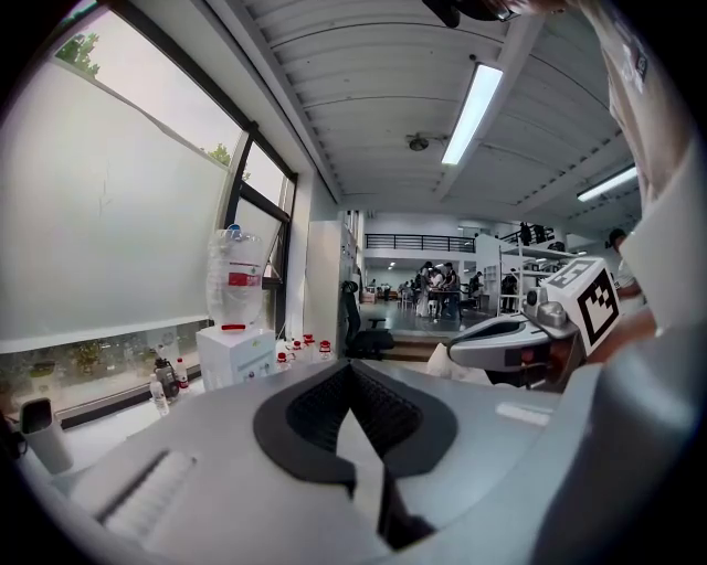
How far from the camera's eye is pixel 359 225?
497.9 centimetres

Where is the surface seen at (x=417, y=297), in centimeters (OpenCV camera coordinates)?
(179.5, 42.8, 434.5)

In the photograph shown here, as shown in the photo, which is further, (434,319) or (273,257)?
(434,319)

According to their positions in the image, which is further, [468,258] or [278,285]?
[468,258]

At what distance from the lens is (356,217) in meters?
4.962

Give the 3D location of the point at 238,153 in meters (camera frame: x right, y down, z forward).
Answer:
(-0.950, -1.080, 1.035)

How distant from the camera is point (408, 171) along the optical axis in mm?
2221

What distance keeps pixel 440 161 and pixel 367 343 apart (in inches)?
103.41

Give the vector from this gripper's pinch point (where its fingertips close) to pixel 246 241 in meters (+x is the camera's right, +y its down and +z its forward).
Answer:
(-0.469, -0.234, 0.549)

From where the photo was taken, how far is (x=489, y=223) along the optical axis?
4750 millimetres

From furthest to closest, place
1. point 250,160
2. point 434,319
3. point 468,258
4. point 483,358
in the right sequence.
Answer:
point 468,258, point 434,319, point 250,160, point 483,358

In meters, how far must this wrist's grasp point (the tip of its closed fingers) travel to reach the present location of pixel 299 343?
1.576

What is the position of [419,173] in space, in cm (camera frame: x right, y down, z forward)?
(106.6, -169.5, 223.4)

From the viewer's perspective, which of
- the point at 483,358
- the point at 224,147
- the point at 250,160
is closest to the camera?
the point at 483,358

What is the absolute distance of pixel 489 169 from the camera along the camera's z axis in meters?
1.797

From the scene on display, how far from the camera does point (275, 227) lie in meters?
1.837

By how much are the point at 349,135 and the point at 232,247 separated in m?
1.987

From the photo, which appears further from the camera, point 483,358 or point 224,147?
point 224,147

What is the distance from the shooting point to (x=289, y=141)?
1396mm

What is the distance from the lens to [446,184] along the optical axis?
7.291 feet

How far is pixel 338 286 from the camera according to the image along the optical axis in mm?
1833

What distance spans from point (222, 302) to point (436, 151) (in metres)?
2.694

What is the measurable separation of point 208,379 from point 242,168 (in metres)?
1.513

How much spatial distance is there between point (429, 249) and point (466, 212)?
237.6cm

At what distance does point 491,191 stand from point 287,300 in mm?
3854

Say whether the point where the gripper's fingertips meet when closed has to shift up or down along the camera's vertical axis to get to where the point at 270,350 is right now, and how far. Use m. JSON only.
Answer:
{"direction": "down", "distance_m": 0.304}

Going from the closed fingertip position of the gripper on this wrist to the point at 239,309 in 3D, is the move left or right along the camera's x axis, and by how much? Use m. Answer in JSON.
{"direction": "left", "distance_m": 0.494}
